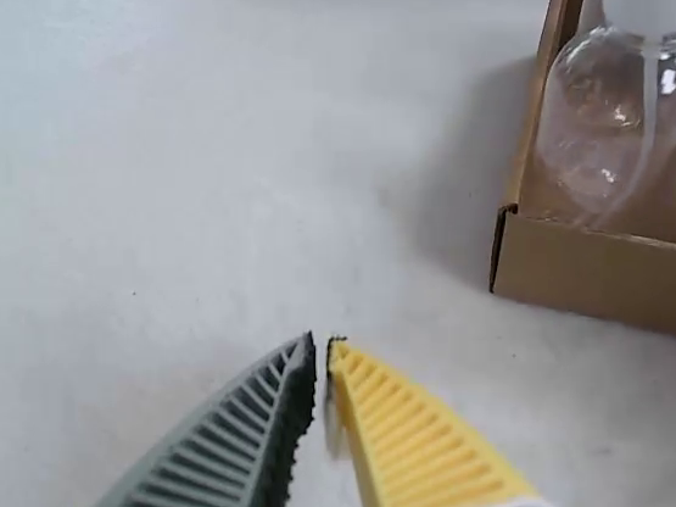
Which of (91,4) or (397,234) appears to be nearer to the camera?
(397,234)

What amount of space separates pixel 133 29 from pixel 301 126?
0.14 meters

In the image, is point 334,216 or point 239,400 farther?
point 334,216

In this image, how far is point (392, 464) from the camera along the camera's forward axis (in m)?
0.09

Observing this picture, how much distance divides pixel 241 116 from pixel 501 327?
0.539ft

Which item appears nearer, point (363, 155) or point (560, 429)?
point (560, 429)

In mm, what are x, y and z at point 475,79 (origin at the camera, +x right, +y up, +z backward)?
(68, 86, -271)

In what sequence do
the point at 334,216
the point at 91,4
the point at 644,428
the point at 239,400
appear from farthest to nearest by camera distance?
1. the point at 91,4
2. the point at 334,216
3. the point at 644,428
4. the point at 239,400

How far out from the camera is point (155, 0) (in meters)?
0.35

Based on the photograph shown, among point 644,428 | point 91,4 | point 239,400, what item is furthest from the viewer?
point 91,4

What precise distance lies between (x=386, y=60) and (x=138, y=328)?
181 millimetres

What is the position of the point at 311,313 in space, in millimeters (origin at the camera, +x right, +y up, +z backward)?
(-10, -23, -208)

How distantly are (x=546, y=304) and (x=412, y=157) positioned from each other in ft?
0.29

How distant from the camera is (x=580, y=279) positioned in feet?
0.60

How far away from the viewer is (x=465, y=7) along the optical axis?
307 mm

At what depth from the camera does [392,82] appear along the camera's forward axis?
0.910ft

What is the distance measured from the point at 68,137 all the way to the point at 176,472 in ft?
0.81

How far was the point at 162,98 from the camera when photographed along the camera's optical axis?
0.29m

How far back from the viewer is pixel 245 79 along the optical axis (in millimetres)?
293

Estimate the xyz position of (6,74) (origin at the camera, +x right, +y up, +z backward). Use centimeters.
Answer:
(-19.2, 10.4, -32.4)

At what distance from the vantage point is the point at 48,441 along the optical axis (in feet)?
0.64

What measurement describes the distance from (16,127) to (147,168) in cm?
8.9

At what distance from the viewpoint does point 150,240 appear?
24.0 centimetres
